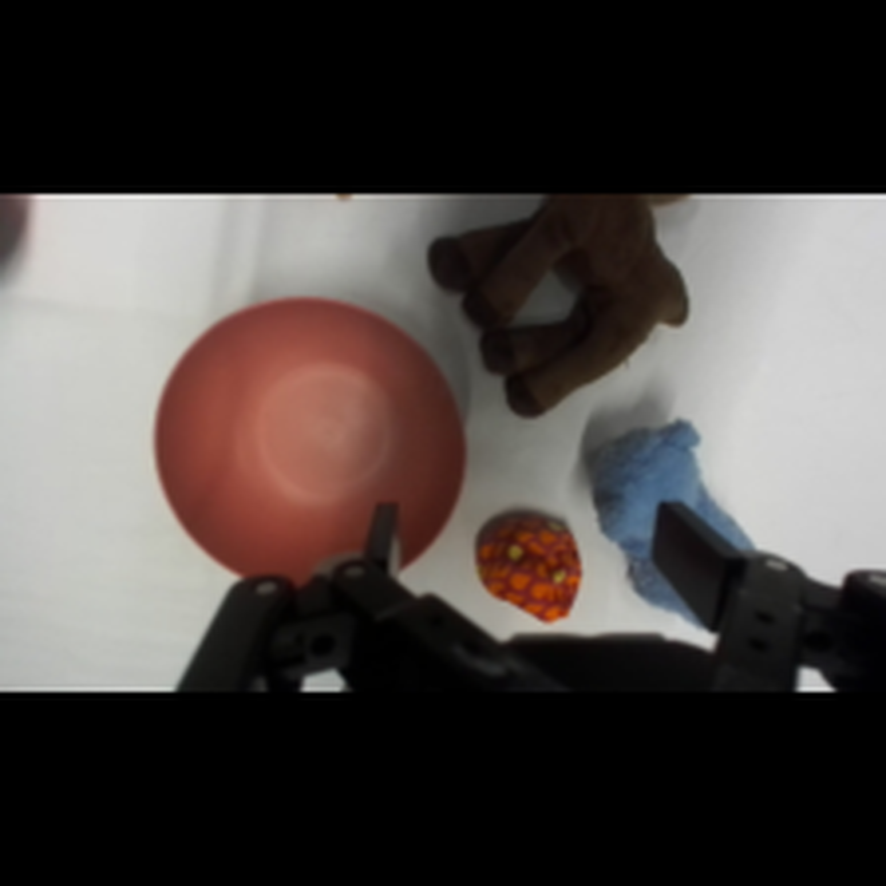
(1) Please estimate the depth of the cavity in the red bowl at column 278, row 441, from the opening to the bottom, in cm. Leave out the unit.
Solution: 5
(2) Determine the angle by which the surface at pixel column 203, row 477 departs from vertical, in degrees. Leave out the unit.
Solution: 26
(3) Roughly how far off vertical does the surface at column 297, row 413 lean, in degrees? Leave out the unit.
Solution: 87
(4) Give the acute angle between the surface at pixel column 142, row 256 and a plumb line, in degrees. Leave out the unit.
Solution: 90
